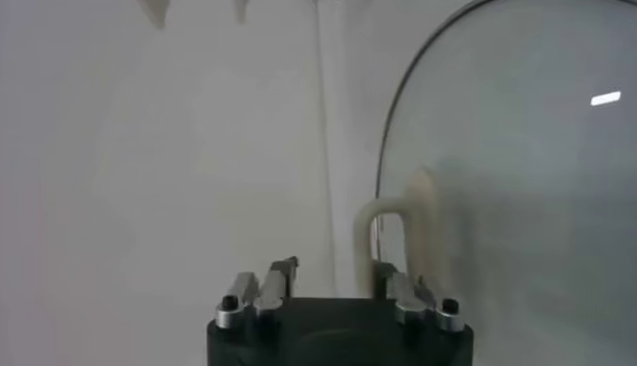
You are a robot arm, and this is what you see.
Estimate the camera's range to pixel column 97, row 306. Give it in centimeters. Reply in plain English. In camera coordinates, pixel column 97, row 306 has a depth of 54.3 cm.
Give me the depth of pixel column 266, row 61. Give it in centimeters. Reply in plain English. The depth of pixel column 266, row 61 is 56.4 cm.
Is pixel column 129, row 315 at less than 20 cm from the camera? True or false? false
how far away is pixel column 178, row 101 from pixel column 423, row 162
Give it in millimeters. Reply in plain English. In the real scene, pixel column 423, row 162 and pixel column 178, row 101 are separated by 441 mm, point to point.
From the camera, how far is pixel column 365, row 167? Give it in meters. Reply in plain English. The distance between the lens and pixel column 365, row 167 is 0.390 m.
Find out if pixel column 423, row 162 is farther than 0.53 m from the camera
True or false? false
